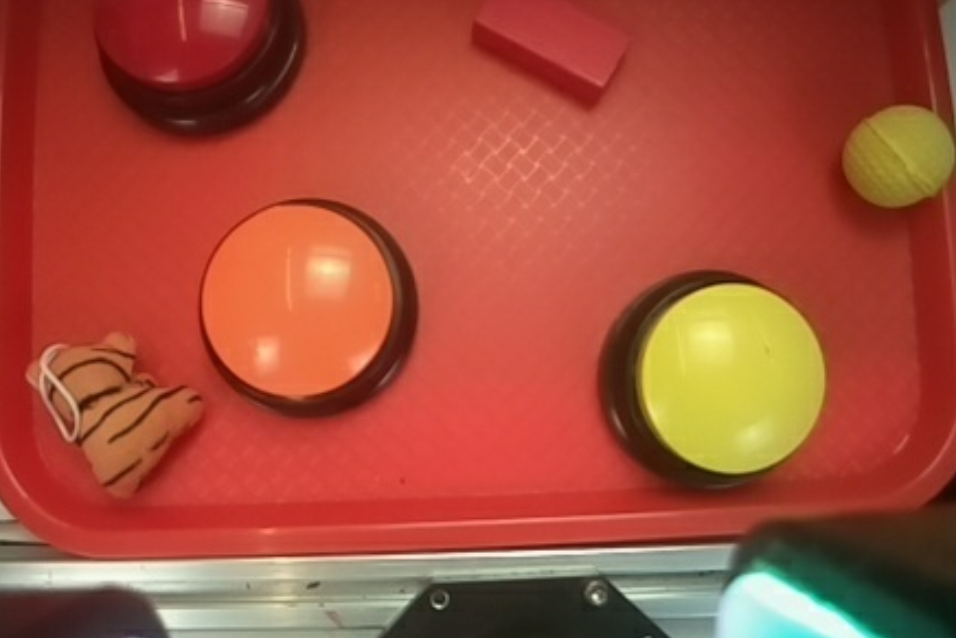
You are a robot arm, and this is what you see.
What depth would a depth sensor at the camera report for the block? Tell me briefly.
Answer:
I'd estimate 0.293 metres.
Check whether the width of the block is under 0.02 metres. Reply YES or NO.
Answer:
NO
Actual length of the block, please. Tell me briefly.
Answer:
Roughly 0.061 metres at its longest.
